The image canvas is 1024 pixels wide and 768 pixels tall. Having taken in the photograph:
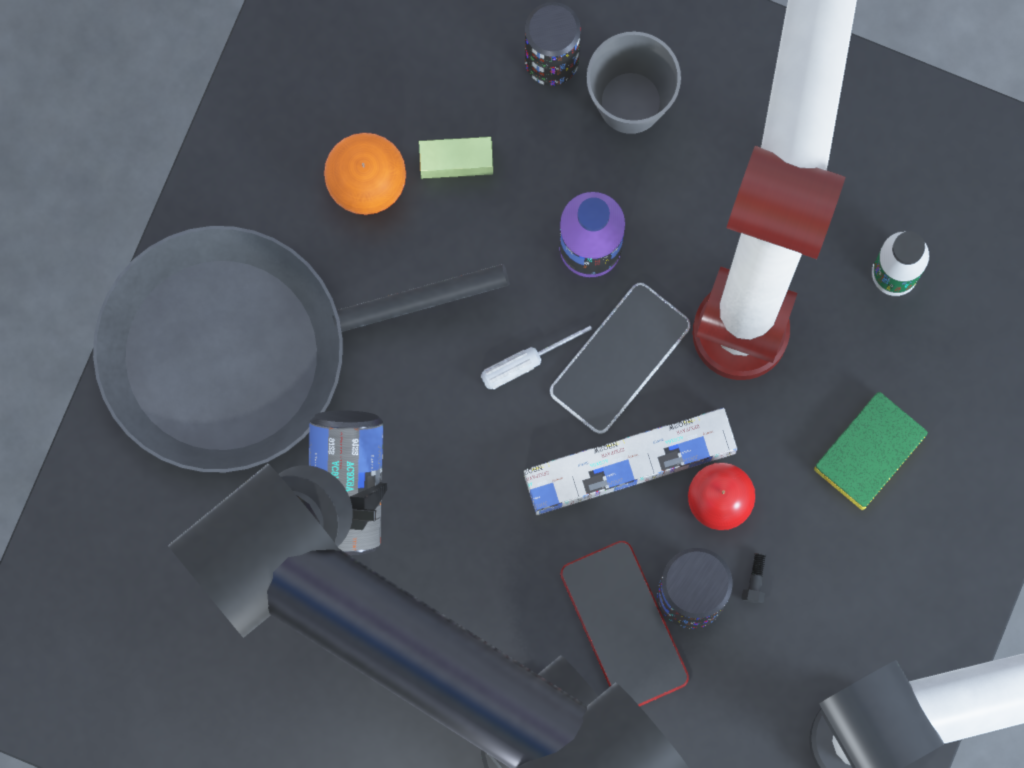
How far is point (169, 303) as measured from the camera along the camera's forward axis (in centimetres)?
378.3

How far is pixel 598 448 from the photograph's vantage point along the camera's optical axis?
372.7cm

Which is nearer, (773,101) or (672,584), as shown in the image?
(773,101)

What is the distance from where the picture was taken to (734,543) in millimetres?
3751

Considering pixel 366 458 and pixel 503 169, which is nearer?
pixel 366 458

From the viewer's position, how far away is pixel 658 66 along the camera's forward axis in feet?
12.35

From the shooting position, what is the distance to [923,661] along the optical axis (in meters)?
3.73

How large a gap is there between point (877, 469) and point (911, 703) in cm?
61.4

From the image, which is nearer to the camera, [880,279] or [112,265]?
[880,279]

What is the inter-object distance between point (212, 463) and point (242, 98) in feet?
1.21

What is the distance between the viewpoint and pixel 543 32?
3.69 m

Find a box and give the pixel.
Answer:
(630, 461)

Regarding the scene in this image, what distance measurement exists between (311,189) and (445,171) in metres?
0.14

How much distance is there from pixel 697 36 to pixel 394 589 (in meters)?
0.85

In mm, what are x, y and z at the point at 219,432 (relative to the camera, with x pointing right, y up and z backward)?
(-283, -47, -3764)

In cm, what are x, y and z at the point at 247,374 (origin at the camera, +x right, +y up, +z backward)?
(-25.7, 0.9, -377.3)

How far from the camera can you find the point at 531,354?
375.9 centimetres

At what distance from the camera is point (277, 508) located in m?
3.19

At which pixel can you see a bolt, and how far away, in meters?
[755, 581], 3.731 meters
